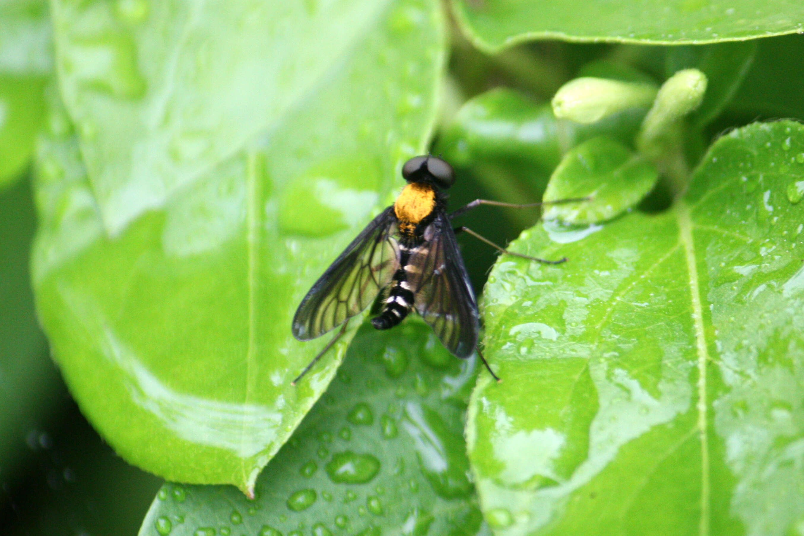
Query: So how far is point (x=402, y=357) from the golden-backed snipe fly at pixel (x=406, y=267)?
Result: 6 millimetres
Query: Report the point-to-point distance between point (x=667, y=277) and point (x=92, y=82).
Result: 36 millimetres
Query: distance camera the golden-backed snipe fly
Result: 58 millimetres
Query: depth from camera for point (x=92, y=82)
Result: 58 millimetres
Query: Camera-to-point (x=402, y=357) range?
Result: 55 millimetres
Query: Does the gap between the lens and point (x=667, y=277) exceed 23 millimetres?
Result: Yes
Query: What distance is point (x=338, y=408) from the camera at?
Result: 54 millimetres
